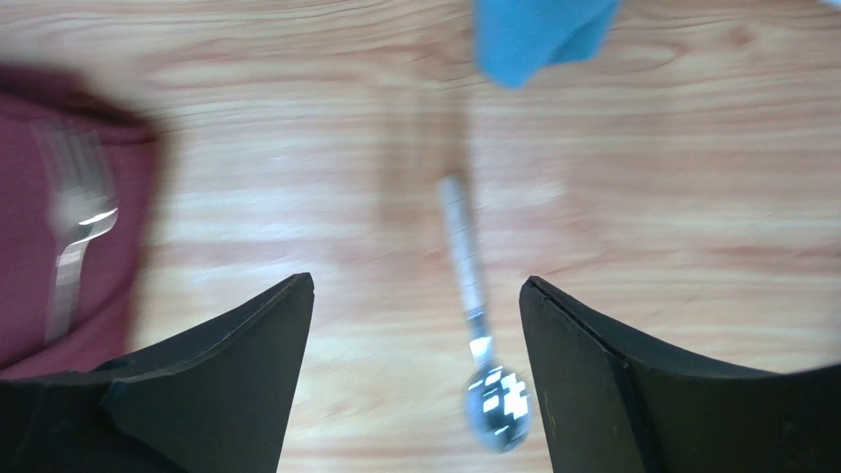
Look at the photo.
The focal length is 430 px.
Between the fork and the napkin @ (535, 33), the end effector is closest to the napkin.
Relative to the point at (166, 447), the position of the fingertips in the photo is higher.
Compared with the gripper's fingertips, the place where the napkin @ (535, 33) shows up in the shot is higher.
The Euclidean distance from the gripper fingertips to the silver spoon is 152 millimetres.
